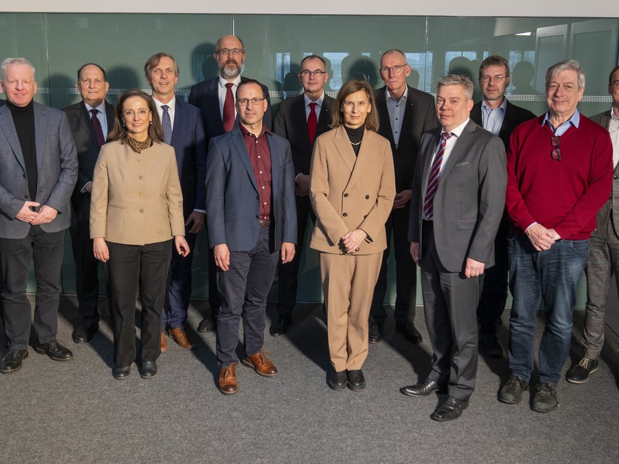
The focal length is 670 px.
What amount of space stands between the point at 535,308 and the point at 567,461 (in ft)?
2.97

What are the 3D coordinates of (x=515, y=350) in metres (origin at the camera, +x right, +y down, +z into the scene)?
(1.21, 0.69, 3.91)

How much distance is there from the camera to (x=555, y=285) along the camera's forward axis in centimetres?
368

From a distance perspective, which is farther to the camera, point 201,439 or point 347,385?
point 347,385

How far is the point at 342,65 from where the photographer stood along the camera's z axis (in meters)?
5.33

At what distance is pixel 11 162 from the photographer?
402 centimetres

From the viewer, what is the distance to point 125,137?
3836 millimetres

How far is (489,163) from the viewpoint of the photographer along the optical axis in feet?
11.3

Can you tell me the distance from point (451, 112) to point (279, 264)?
2.02 meters

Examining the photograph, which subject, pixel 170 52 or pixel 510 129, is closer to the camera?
pixel 510 129

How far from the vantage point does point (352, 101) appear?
3.64m

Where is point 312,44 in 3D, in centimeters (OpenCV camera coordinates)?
(3, -149, 532)

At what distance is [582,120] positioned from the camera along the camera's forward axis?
142 inches

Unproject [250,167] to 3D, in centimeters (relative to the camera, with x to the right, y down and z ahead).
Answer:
(-33, -37, 379)

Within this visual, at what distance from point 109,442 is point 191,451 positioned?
429 millimetres

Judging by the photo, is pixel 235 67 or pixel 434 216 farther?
pixel 235 67

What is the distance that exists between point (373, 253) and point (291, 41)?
230 centimetres

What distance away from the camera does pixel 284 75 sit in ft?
17.6

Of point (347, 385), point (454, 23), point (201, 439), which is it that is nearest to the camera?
point (201, 439)

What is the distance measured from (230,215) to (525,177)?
1.66 meters

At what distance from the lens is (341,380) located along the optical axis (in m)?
3.98

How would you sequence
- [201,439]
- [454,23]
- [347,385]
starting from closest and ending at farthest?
[201,439] → [347,385] → [454,23]

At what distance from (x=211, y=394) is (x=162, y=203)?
3.78 ft
